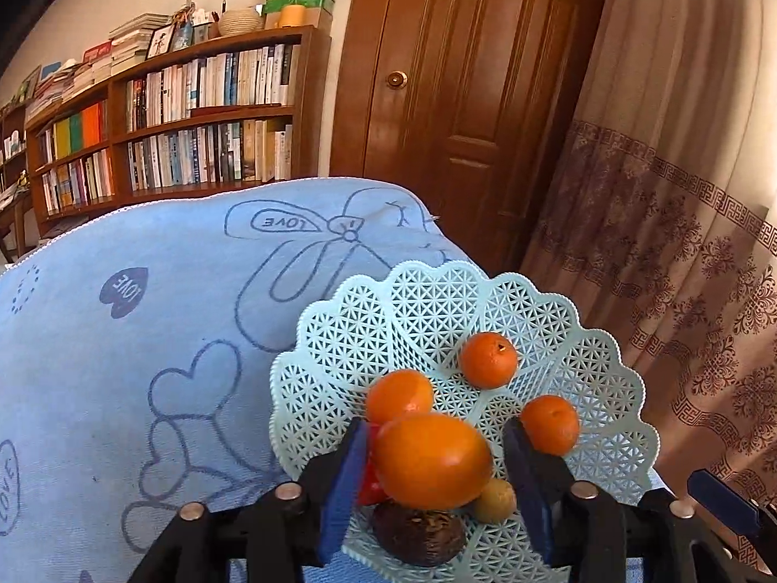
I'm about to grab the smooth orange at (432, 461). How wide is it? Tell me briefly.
Approximately 4 cm.
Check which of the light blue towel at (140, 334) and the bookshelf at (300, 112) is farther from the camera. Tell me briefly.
The bookshelf is more distant.
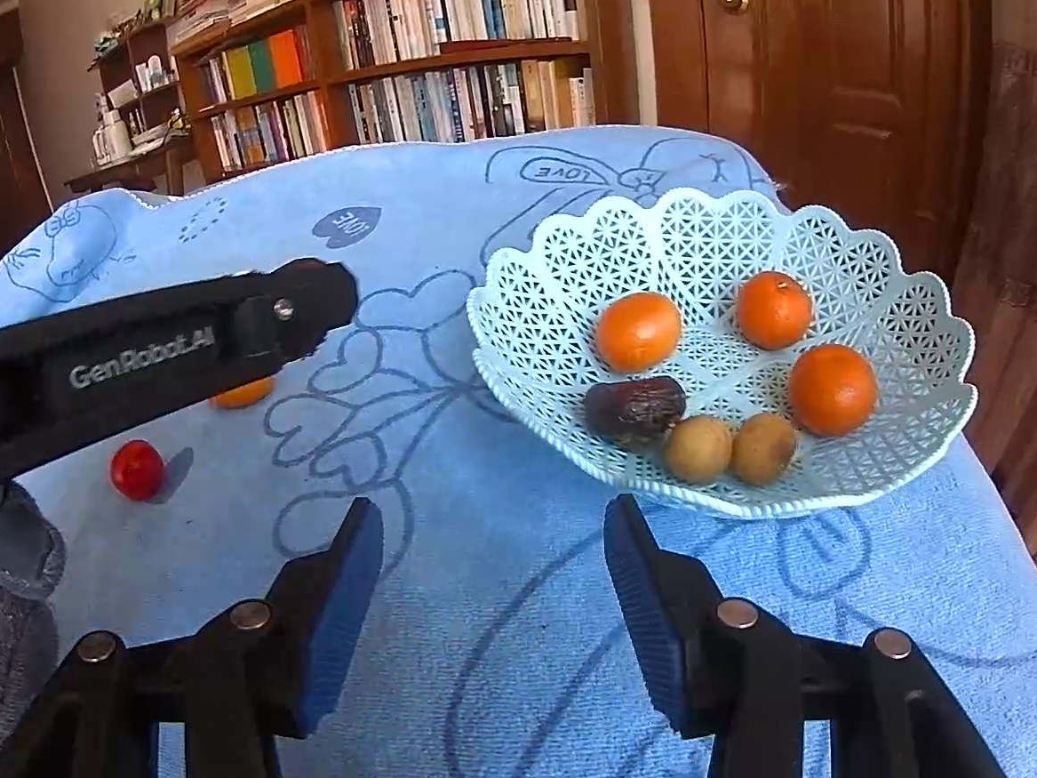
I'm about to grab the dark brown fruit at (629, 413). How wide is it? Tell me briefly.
Approximately 4 cm.
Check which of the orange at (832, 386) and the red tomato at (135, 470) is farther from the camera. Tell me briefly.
The red tomato is more distant.
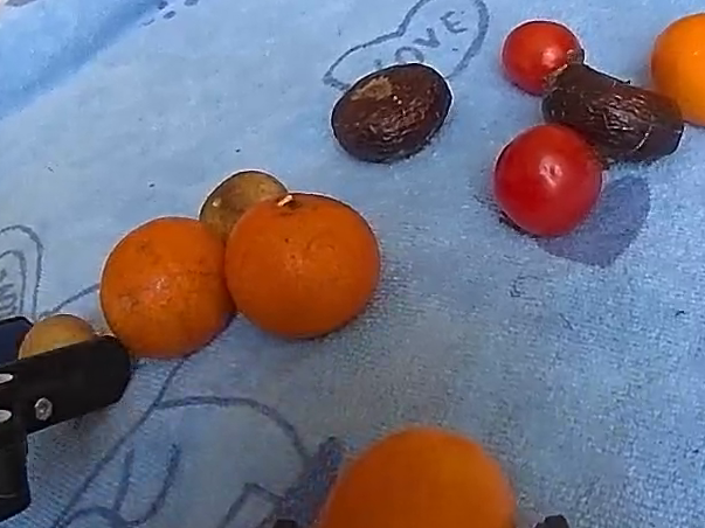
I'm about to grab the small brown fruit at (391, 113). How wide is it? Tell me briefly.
Approximately 4 cm.
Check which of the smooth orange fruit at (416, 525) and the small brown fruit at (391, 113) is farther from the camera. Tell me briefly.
The small brown fruit is more distant.
